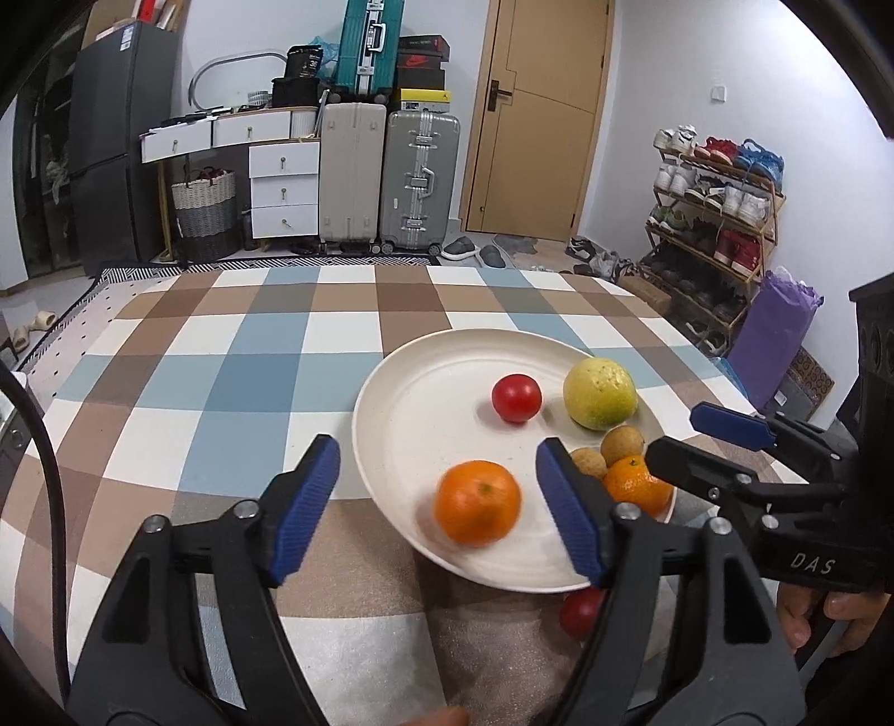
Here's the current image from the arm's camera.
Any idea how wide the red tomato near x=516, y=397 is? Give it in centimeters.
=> 3.2 centimeters
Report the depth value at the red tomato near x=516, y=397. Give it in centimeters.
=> 20.8 centimeters
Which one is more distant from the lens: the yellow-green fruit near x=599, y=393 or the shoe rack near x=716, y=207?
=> The shoe rack
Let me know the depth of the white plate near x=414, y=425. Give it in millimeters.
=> 210 millimeters
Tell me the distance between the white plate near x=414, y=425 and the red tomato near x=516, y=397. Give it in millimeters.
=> 65 millimeters
